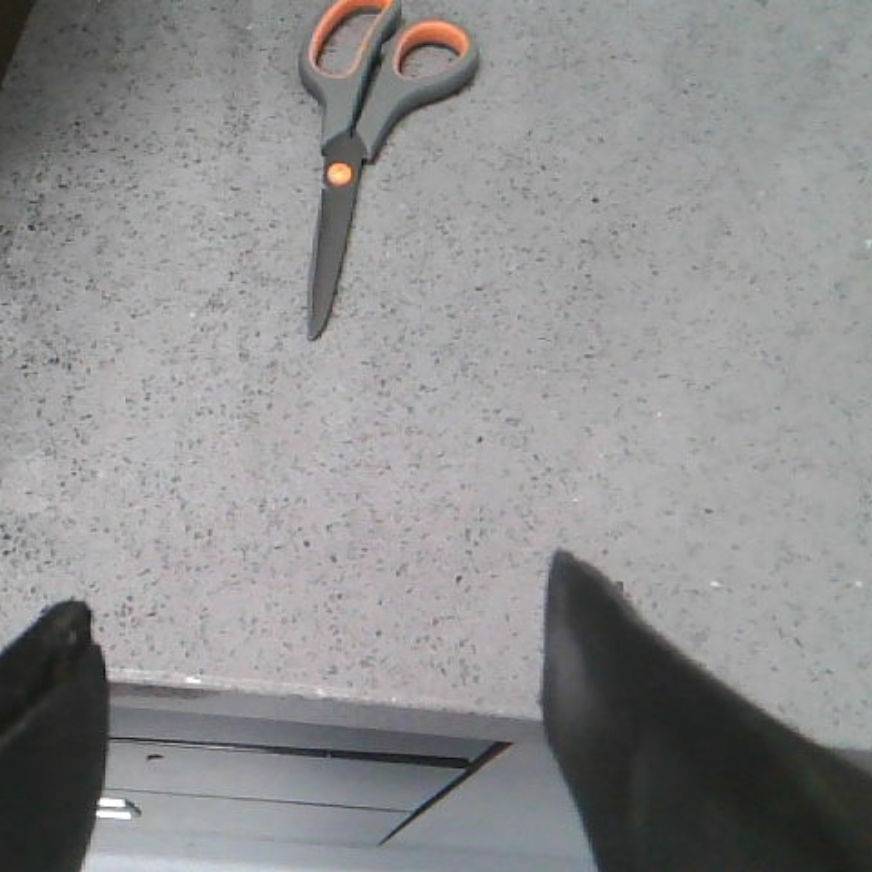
What's the sideways correction so the jaws line up with the scissors?
2.1 cm right.

Still short of the scissors after the jaws advance 60 cm straight ahead?
No.

